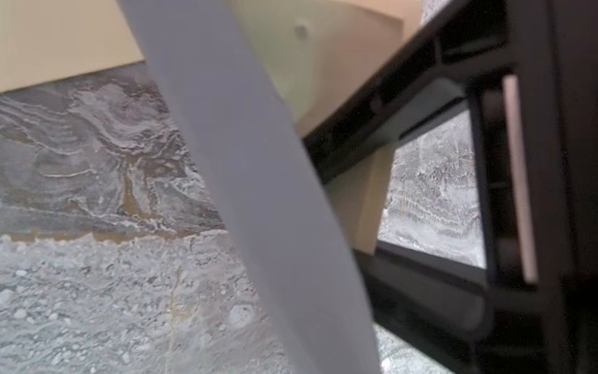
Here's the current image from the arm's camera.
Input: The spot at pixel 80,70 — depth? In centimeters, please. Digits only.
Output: 18.3
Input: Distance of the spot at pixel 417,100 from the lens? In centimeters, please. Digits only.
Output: 7.2
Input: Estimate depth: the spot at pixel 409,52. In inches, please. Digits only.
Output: 2.8
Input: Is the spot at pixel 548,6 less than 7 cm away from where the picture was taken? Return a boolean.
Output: True
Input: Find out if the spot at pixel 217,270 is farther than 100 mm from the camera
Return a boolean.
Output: True
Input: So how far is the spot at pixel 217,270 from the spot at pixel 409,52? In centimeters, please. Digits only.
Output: 15.1
